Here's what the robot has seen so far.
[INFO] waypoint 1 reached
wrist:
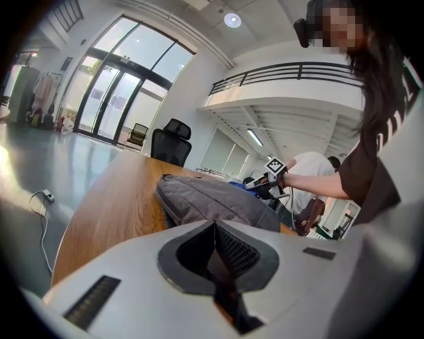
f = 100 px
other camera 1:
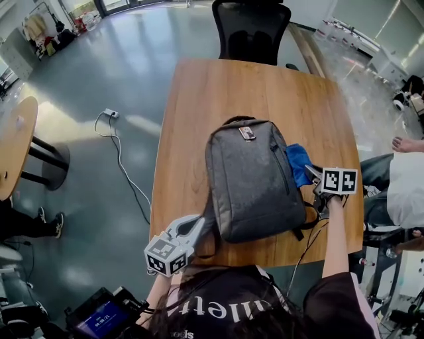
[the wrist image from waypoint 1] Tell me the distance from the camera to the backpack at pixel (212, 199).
0.21 m

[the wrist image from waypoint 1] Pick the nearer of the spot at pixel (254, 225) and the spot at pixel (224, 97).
the spot at pixel (254, 225)

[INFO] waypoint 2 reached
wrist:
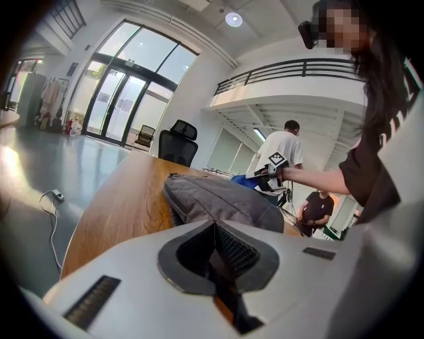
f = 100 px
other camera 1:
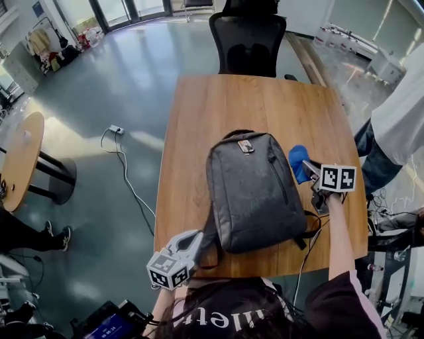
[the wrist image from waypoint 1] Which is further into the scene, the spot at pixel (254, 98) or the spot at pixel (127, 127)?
the spot at pixel (127, 127)

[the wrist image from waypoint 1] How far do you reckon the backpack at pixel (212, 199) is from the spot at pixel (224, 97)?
2.98 m

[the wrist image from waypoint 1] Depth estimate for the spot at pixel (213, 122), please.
3.98 m

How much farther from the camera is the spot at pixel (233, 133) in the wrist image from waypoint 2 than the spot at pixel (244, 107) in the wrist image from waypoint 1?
2.33 m

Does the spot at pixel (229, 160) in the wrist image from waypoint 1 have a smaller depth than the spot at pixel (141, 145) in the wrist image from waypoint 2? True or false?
false

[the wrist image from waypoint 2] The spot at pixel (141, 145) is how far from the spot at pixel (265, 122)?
4.10 m

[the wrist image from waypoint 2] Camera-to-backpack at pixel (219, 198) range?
0.22 m

